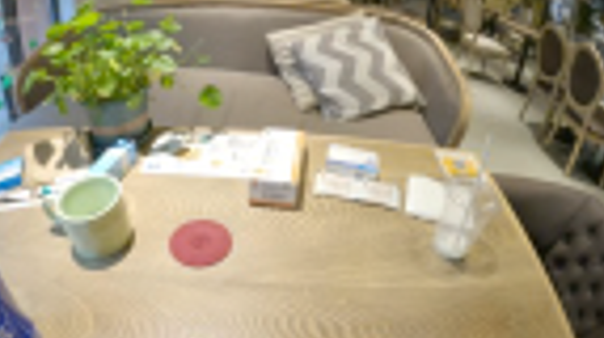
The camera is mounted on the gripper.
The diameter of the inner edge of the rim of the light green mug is 3.7 inches.
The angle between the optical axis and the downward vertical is 55°.
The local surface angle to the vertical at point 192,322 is 90°.
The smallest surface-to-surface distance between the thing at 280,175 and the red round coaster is 2.4 inches.
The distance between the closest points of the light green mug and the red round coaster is 2.3 inches.
